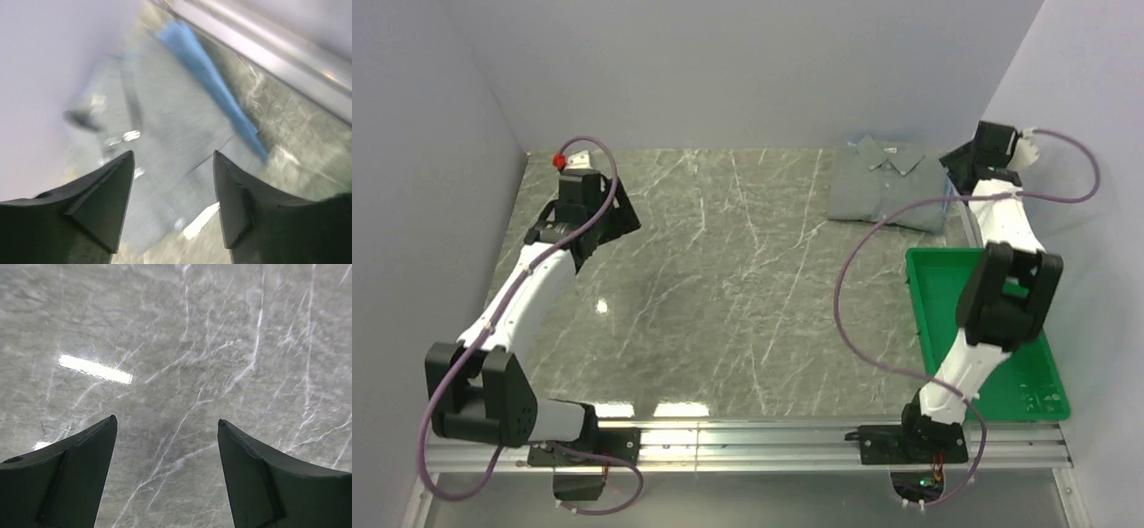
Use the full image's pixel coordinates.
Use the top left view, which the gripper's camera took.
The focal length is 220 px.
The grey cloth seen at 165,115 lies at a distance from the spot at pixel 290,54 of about 154 mm.
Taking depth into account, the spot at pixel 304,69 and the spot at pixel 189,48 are 128 mm apart.
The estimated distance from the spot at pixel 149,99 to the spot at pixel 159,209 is 141 mm.
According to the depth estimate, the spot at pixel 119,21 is 325 mm from the camera.
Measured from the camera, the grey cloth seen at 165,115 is 253 mm away.
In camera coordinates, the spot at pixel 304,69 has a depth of 227 mm.
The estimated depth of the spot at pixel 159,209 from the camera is 279 mm.
